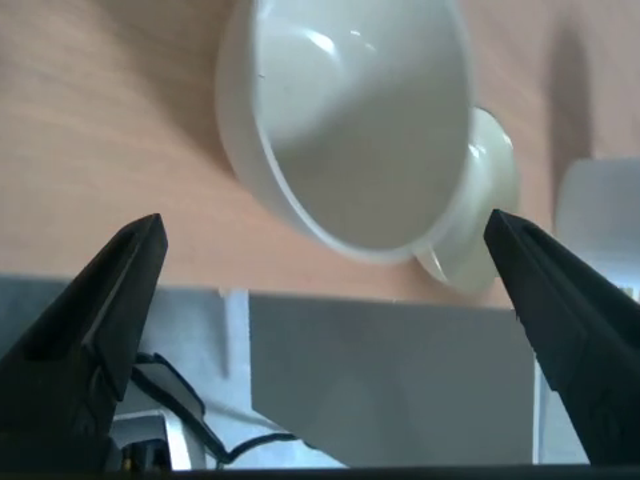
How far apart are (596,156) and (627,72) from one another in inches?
9.36

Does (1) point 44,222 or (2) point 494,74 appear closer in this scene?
(1) point 44,222

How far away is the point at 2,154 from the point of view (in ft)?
0.46

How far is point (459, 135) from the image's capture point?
0.742 feet

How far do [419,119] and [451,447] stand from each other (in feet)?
1.80

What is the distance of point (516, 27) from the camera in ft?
1.42

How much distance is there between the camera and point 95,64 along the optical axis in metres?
0.16

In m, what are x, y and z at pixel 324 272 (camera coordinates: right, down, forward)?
(0.002, 0.018, 0.246)

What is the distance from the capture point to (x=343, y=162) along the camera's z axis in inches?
9.37

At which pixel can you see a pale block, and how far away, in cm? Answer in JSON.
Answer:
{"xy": [638, 200], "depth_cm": 44.9}

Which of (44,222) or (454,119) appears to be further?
(454,119)

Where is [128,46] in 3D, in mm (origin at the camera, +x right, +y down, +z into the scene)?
(-76, -77, 169)

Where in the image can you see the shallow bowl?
(491, 200)

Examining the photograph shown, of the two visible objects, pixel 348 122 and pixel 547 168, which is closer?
pixel 348 122

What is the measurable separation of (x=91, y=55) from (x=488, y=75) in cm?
33.4

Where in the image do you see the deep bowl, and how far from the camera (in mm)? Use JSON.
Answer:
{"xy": [364, 120], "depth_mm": 242}

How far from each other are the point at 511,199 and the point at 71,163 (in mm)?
330

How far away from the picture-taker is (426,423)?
0.65m

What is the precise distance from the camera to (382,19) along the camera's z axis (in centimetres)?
21.7

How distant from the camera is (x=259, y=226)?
21.4cm
